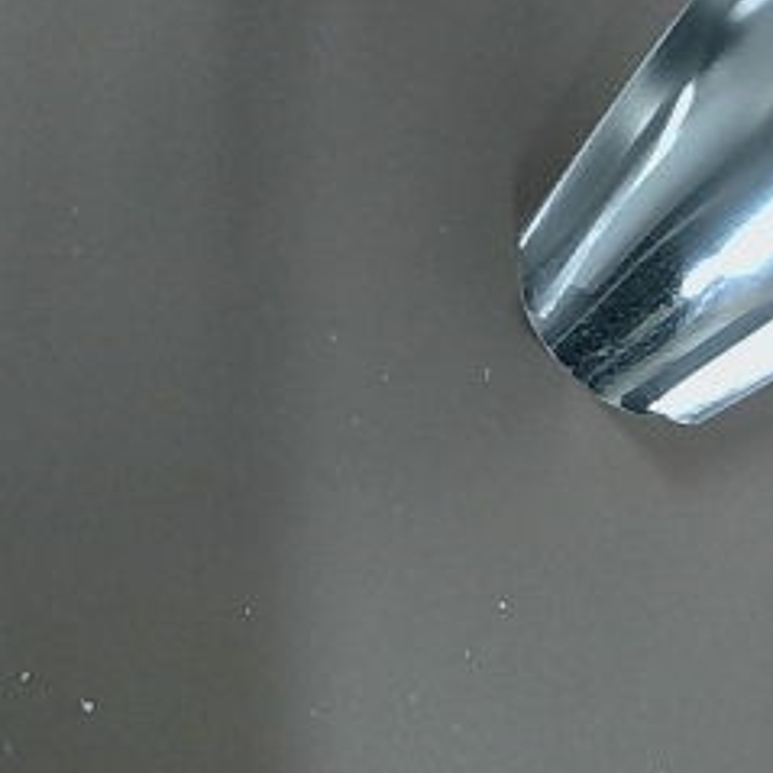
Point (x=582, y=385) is 0 millimetres above the tabletop.
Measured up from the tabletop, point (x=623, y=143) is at 23 millimetres.
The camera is 419 millimetres above the tabletop.
